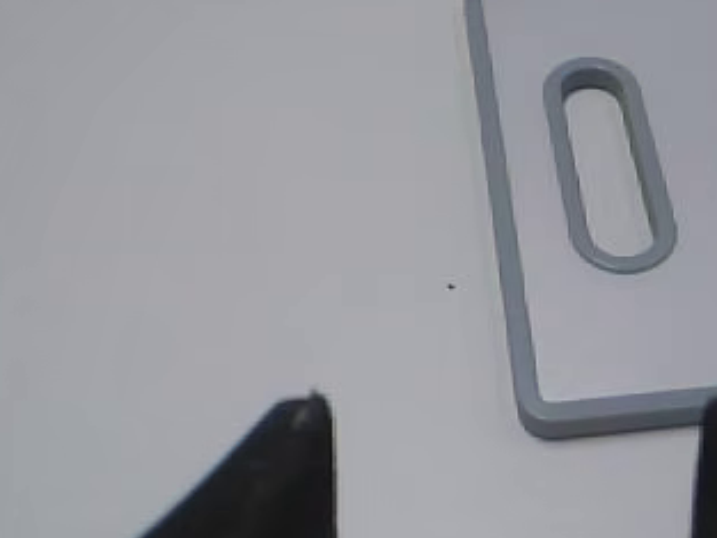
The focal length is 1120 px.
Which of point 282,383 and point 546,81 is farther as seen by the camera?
point 546,81

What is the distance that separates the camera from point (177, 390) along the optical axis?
40.4 cm

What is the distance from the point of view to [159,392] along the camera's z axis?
40.4 cm

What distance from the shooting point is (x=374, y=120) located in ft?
1.536

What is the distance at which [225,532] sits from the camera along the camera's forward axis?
0.322ft

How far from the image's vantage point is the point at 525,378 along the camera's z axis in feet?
1.251

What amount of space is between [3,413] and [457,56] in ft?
0.750

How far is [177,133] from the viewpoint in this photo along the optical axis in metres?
0.478

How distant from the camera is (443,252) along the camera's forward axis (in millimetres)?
423

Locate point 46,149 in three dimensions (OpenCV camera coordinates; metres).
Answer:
(-0.127, -0.050, 0.481)

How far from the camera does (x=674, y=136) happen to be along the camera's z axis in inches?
17.13

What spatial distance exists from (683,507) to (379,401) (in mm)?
106

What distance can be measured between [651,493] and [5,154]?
0.293 meters

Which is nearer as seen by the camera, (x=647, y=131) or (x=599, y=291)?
(x=599, y=291)

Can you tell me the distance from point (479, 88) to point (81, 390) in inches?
7.68

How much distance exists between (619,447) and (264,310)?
0.137 meters

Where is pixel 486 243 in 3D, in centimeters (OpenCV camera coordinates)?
(4.8, -0.9, 42.3)

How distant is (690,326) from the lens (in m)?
0.384

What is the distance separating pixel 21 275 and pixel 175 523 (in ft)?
1.199

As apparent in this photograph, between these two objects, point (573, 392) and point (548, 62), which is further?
point (548, 62)

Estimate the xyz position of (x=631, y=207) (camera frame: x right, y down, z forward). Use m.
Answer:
(0.104, -0.023, 0.420)

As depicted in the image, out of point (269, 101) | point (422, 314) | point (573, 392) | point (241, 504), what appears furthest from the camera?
point (269, 101)

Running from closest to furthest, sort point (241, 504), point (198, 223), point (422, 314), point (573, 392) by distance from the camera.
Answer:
point (241, 504), point (573, 392), point (422, 314), point (198, 223)
